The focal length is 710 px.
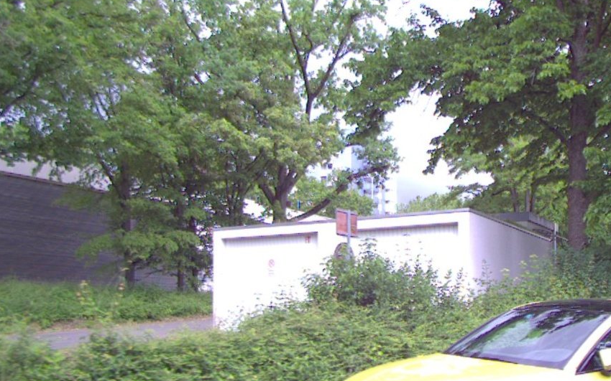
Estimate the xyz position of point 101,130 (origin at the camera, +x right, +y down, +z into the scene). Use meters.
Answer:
(-5.76, -1.57, 21.44)

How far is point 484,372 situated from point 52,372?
4568 mm

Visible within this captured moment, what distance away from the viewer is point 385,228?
50.1 ft

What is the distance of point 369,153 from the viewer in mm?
33546

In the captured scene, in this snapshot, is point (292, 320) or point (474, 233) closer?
point (292, 320)

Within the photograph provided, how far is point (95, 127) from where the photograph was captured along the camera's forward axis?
21258mm

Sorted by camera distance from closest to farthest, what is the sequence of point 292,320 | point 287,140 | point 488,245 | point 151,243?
point 292,320 < point 488,245 < point 287,140 < point 151,243

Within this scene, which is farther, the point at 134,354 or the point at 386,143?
the point at 386,143

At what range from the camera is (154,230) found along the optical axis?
86.9 ft

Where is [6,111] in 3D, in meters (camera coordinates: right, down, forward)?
(-9.84, -2.41, 25.37)

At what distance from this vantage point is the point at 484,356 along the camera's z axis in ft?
15.5

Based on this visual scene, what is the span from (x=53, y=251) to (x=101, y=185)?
4470 mm

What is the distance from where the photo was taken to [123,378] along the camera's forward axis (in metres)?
7.18

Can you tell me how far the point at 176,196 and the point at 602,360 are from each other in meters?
26.0

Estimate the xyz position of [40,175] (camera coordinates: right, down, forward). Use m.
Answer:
(-11.71, -0.52, 33.45)

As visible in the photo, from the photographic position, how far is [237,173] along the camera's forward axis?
28.3 meters

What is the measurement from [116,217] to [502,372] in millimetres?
26593

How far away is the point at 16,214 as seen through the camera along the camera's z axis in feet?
106

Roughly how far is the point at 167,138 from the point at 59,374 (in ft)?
56.1

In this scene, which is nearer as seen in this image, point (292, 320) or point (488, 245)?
point (292, 320)

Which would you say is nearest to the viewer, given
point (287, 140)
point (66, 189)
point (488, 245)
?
point (488, 245)

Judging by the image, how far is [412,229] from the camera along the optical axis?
14902 millimetres

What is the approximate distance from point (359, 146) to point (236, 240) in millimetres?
17889
